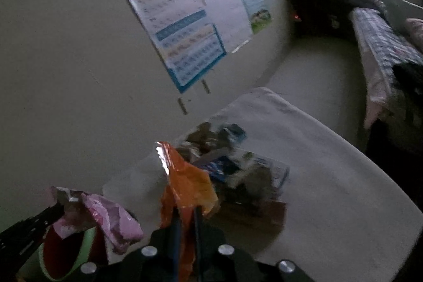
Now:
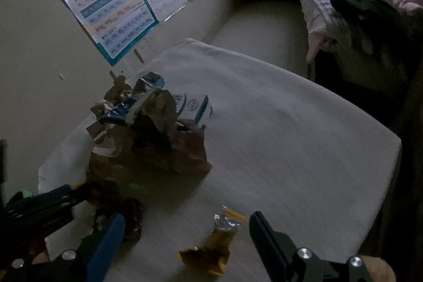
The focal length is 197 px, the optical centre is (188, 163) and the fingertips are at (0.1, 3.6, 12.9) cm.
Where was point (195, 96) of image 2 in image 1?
[279, 164]
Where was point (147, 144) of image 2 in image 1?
[237, 203]
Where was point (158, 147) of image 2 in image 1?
[249, 210]
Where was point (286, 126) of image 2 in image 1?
[342, 199]
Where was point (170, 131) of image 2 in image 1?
[261, 199]
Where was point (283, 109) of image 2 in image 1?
[342, 183]
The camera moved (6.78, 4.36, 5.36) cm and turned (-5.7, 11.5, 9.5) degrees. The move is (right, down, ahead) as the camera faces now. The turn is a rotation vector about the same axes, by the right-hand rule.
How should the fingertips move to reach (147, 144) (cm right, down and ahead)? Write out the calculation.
Same point in image 1: (237, 203)
Lens distortion: small
Corrected for the turn = (237, 203) rotated by (5.7, -11.5, -9.5) degrees = (200, 177)
Parallax in x = 200 - 147 = 53 px
Pixels from centre = 200 - 188 = 12 px
Depth = (focal length × move right - pixels from centre × move ahead) / parallax = (197 × 6.78 - 12 × 5.36) / 53 = (1335.66 - 64.32) / 53 = 1271.34 / 53 = 24.0 cm
Right of the camera = (x - centre x) × depth / focal length = (147 - 188) × 24.0 / 197 = -5.0 cm
Down from the camera = (y - centre y) × depth / focal length = (144 - 163) × 24.0 / 197 = -2.3 cm
From the fingertips = (right, down, depth) - fingertips = (-5.0, -2.3, 24.0) - (0.1, 3.6, 12.9) = (-5.1, -5.9, 11.1) cm
Between the fingers? no
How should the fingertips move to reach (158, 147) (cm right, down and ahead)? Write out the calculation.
Same point in image 1: (249, 210)
Lens distortion: too large to triangulate
Depth ≈ 22.7 cm
Right of the camera = (x - centre x) × depth / focal length = (158 - 188) × 22.7 / 197 = -3.5 cm
Down from the camera = (y - centre y) × depth / focal length = (147 - 163) × 22.7 / 197 = -1.8 cm
From the fingertips = (right, down, depth) - fingertips = (-3.5, -1.8, 22.7) - (0.1, 3.6, 12.9) = (-3.6, -5.4, 9.8) cm
Between the fingers? no
